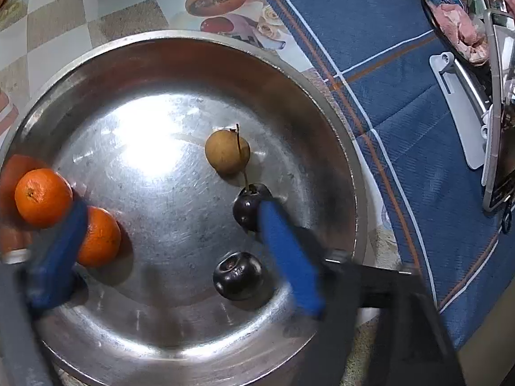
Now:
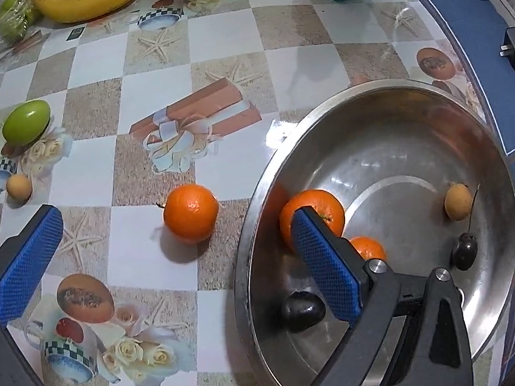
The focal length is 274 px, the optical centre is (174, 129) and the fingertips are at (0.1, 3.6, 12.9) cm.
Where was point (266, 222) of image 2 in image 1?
[4, 205]
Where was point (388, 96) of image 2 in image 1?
[111, 62]
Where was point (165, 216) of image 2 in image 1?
out of view
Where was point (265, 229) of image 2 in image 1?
[5, 210]
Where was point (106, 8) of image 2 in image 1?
out of view
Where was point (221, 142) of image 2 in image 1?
out of view
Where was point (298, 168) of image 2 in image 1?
[28, 154]
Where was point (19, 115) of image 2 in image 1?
out of view
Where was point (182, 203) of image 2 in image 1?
out of view
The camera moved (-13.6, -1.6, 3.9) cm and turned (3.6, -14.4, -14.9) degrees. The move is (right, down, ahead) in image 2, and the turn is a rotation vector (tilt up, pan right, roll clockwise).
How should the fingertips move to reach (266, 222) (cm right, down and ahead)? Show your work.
In image 1: (4, 205)
Lens distortion: too large to triangulate
Estimated depth: about 14.0 cm
Right of the camera: about 5.1 cm
Down from the camera: about 5.2 cm
Offset = (right, down, depth) - fingertips = (5.1, 5.2, 14.0) - (0.1, 3.6, 12.9) = (5.0, 1.6, 1.1) cm
Between the fingers? maybe
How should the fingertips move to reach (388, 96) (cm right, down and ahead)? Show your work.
In image 1: (111, 62)
Lens distortion: too large to triangulate
Estimated depth: about 14.6 cm
Right of the camera: about 14.8 cm
Down from the camera: about -2.3 cm
Offset = (right, down, depth) - fingertips = (14.8, -2.3, 14.6) - (0.1, 3.6, 12.9) = (14.7, -5.9, 1.7) cm
Between the fingers? no
